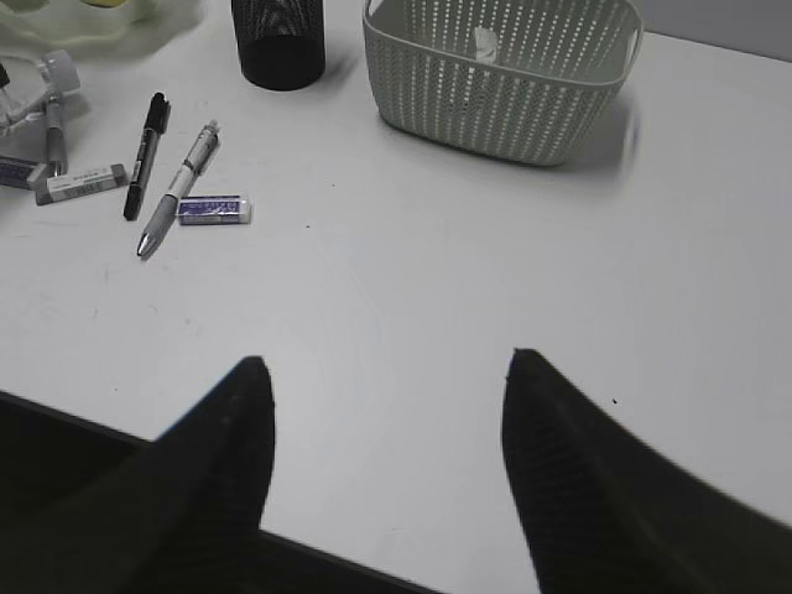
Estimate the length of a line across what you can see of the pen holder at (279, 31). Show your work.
Physical size ≈ 7.2 cm
Edges: (238, 45), (323, 45)
Size in the image = 323 - 238 = 85 px
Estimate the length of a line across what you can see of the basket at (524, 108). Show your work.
Physical size ≈ 18.7 cm
Edges: (370, 82), (623, 82)
Size in the image = 623 - 370 = 253 px
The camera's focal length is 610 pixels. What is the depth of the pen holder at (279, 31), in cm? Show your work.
Distance from the camera = focal length × physical size / size in the image = 610 × 7.2 / 85 = 51.7 cm
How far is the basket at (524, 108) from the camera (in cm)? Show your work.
Distance from the camera = focal length × physical size / size in the image = 610 × 18.7 / 253 = 45.1 cm
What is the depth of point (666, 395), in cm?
37.0
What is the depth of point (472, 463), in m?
0.337
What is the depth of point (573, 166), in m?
0.496
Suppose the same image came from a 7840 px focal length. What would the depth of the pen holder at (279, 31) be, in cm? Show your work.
Distance from the camera = focal length × physical size / size in the image = 7840 × 7.2 / 85 = 664.1 cm
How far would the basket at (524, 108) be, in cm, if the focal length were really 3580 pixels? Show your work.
Distance from the camera = focal length × physical size / size in the image = 3580 × 18.7 / 253 = 264.6 cm
